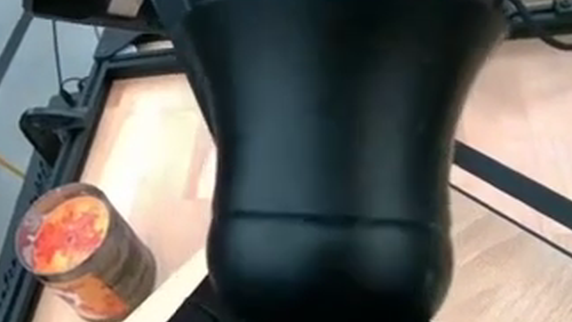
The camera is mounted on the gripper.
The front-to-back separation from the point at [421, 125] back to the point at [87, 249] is 32.9 cm.
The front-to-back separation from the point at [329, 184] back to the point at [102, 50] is 54.7 cm.
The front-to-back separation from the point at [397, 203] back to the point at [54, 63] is 201.9 cm.
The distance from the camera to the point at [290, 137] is 6.5 cm.
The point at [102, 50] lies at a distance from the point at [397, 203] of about 59.9 cm.
